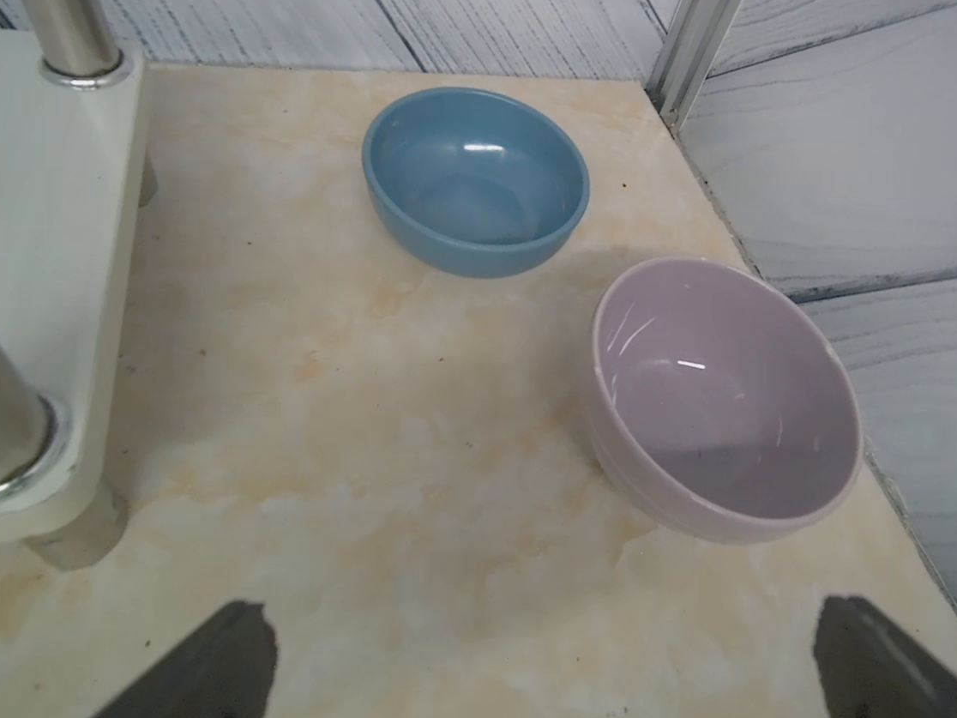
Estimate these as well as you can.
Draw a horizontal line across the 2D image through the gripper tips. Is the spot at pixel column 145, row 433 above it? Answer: Yes
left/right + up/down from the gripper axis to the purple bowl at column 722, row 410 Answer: 7.8 centimetres right, then 8.0 centimetres down
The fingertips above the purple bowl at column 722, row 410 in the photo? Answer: No
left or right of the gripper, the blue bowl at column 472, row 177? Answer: Left
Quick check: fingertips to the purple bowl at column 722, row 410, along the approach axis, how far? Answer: 14.8 centimetres
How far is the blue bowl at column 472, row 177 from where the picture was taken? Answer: 33.3 centimetres
